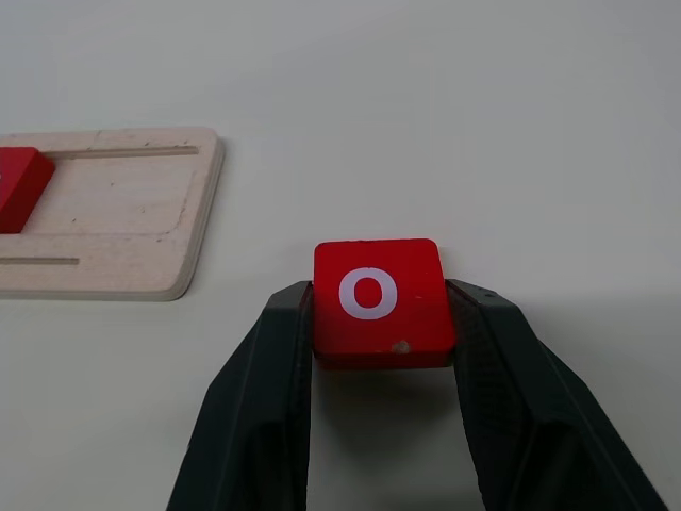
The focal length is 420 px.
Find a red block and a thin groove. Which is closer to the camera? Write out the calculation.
Red block: at (381, 303), depth ≈ 9.2 cm
Thin groove: at (57, 261), depth ≈ 12.0 cm
Compare the depths: 9.2 < 12.0
Closer to the camera: red block
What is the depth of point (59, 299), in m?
0.117
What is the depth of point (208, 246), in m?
0.121
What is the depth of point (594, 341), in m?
0.097
